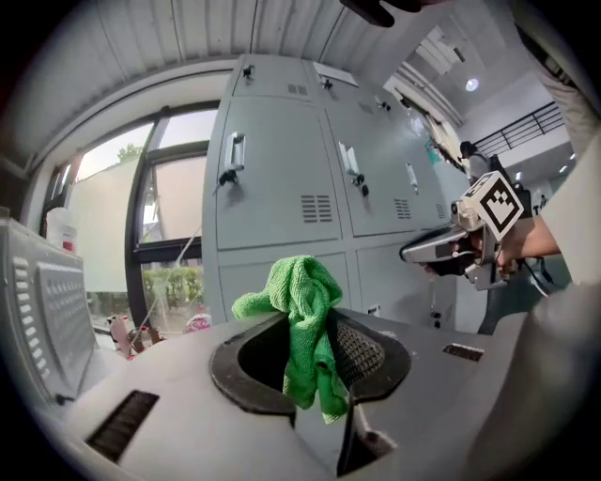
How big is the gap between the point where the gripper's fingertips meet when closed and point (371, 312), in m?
0.285

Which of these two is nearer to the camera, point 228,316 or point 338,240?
point 228,316

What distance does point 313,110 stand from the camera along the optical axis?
351 millimetres

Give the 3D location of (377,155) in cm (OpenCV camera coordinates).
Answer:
(24.9, -28.3, 39.6)

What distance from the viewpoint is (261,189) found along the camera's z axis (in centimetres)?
27.8

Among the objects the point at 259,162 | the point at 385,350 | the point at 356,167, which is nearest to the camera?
the point at 385,350

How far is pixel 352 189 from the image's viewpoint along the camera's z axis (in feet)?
1.120

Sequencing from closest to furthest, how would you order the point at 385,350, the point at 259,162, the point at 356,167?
the point at 385,350 < the point at 259,162 < the point at 356,167

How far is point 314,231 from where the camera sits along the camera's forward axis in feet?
0.974

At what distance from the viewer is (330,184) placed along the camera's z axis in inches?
12.76

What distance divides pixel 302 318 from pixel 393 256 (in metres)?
0.364

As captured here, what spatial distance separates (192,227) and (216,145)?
92.2cm

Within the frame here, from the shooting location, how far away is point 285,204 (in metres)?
0.288

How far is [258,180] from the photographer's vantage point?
0.278 meters

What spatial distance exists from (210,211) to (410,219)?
55.3cm

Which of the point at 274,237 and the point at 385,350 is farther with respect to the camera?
the point at 274,237

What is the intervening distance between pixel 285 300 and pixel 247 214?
0.721ft

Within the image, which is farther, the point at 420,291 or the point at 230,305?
the point at 420,291

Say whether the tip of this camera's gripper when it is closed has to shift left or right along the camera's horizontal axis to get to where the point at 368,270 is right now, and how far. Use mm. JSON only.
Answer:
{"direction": "right", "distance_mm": 151}

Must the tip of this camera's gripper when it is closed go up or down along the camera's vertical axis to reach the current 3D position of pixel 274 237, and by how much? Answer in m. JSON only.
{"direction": "up", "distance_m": 0.060}

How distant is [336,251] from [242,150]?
0.311m

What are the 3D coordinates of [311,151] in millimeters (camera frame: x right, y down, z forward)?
(22, -226, 324)

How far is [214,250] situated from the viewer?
23.9cm

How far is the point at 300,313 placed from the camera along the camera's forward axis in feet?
0.283

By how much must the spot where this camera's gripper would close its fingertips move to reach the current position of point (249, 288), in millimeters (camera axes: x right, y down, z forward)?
(-107, 37, 138)

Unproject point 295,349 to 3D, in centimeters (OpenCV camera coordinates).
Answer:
(-0.5, 7.8, 8.7)

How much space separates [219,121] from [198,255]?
85.7 cm
